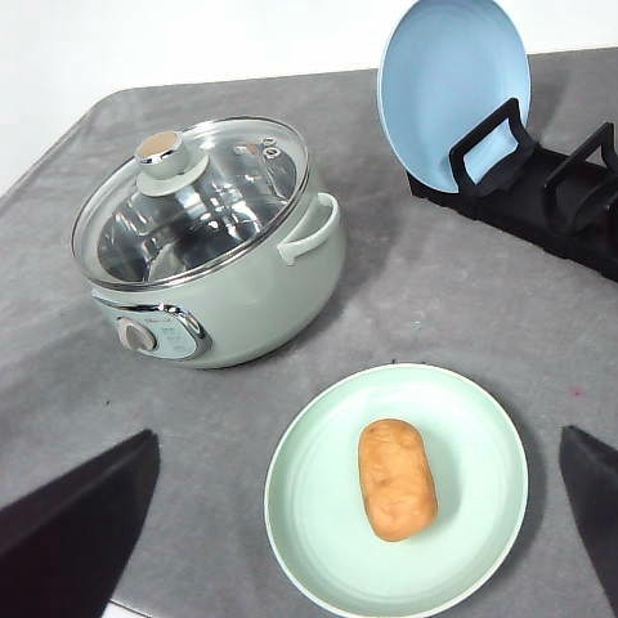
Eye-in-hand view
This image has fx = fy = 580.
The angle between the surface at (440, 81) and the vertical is 18 degrees.
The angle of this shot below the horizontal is 45 degrees.
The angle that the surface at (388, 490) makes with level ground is 7 degrees.
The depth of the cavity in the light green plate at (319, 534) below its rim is 1.9 cm.
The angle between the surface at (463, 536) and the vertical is 88 degrees.
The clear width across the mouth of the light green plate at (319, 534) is 18.6 cm.
